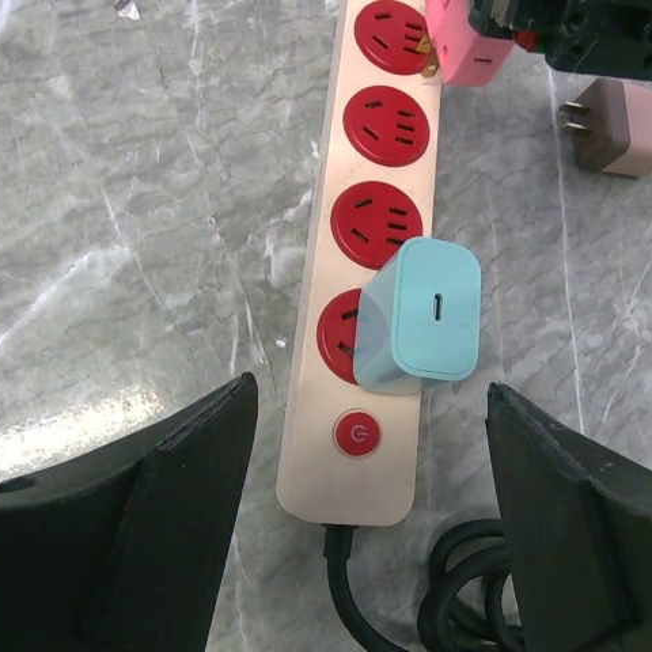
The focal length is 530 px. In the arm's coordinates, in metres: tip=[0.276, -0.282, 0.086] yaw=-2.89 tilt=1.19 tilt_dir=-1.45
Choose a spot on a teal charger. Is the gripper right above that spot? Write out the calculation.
Teal charger: pixel (428, 310)
Where the gripper would land: (338, 410)
Offset right in the picture ≈ 0.014 m
Offset up in the picture ≈ 0.024 m
Picture right, in the arm's axes = (cos(yaw), sin(yaw)) = (cos(-2.89), sin(-2.89)) = (-0.969, -0.249)
Picture up, in the arm's axes = (-sin(yaw), cos(yaw)) = (0.249, -0.969)
Move = offset right × picture right + offset up × picture up = 0.014 × (-0.969, -0.249) + 0.024 × (0.249, -0.969) = (-0.008, -0.027) m
Goal = tip + move = (0.276, -0.282) + (-0.008, -0.027) = (0.268, -0.309) m
Distance to move = √((-0.008)² + (-0.027)²) = 0.028 m
Lined up (within 0.02 m)? 0.028 ≥ 0.02, so no
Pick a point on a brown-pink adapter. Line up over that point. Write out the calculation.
Brown-pink adapter: pixel (624, 127)
Where the gripper would land: (338, 410)
Offset right in the picture ≈ 0.136 m
Offset up in the picture ≈ 0.148 m
Picture right, in the arm's axes = (cos(yaw), sin(yaw)) = (cos(-2.89), sin(-2.89)) = (-0.969, -0.249)
Picture up, in the arm's axes = (-sin(yaw), cos(yaw)) = (0.249, -0.969)
Move = offset right × picture right + offset up × picture up = 0.136 × (-0.969, -0.249) + 0.148 × (0.249, -0.969) = (-0.095, -0.177) m
Goal = tip + move = (0.276, -0.282) + (-0.095, -0.177) = (0.181, -0.459) m
Distance to move = √((-0.095)² + (-0.177)²) = 0.201 m
Lined up before moving (within 0.02 m)? 0.201 ≥ 0.02, so no
